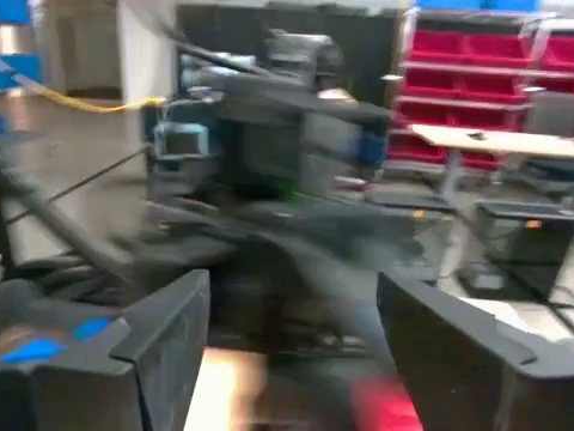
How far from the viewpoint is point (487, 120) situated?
365.8 cm

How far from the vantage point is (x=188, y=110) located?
241.5 cm

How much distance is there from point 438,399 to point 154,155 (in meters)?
2.667

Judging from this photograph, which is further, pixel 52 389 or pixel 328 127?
pixel 328 127

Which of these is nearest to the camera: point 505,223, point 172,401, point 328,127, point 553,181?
point 172,401

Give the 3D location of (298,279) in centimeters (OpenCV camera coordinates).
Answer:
(0.4, 2.7, 16.2)

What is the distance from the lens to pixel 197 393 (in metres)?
0.439

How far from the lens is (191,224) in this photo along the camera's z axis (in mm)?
191

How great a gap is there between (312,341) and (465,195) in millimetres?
3799

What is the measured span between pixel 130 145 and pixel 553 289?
4266 millimetres

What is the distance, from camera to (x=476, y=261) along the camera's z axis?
92.96 inches

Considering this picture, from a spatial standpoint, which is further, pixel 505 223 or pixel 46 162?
pixel 46 162

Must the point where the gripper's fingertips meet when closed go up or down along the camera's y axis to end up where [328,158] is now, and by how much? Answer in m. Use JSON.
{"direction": "up", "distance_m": 0.045}

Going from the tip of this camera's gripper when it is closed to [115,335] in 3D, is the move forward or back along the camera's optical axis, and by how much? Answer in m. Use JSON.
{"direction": "back", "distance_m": 0.046}

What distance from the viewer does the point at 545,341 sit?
0.225 feet

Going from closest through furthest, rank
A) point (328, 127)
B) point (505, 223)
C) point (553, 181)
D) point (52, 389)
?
1. point (52, 389)
2. point (328, 127)
3. point (505, 223)
4. point (553, 181)

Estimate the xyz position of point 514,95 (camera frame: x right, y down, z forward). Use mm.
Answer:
(2018, -1070, 3572)

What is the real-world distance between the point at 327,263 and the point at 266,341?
57 millimetres

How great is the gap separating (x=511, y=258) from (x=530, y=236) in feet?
0.509

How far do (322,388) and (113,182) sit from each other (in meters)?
3.721

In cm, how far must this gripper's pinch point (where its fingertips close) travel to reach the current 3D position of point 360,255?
6.5

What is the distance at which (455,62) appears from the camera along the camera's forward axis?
3580mm

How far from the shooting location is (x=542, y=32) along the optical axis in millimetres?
3539

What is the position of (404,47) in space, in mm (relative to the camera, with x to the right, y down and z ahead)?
(1063, -1528, 3593)

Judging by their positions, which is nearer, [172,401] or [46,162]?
[172,401]

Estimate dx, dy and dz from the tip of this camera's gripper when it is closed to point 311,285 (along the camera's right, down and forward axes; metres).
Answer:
(0.007, 0.009, 0.048)

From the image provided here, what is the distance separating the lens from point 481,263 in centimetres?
233.2
